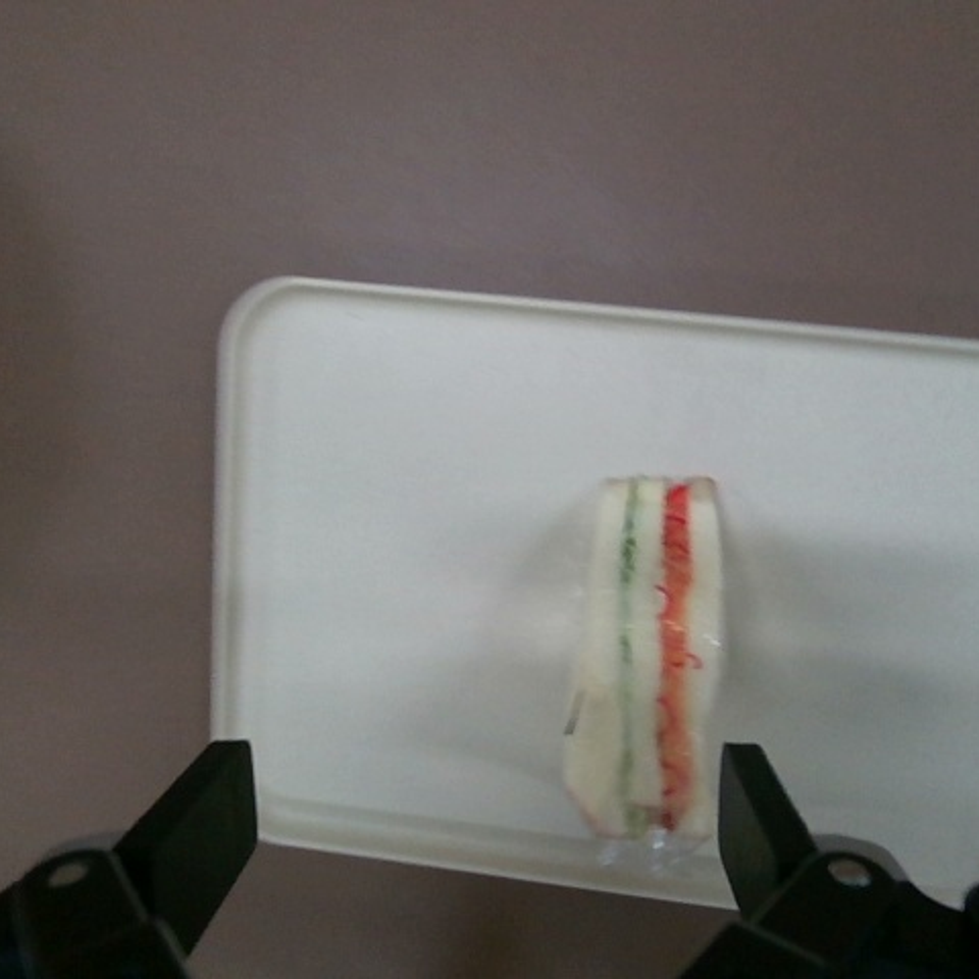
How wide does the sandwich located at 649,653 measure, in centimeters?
About 5.5 centimeters.
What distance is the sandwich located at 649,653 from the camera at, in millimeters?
Maybe 295 millimeters.
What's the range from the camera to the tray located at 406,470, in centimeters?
I'd estimate 35.4 centimeters.
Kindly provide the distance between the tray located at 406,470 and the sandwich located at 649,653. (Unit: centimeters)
Around 13.7 centimeters.
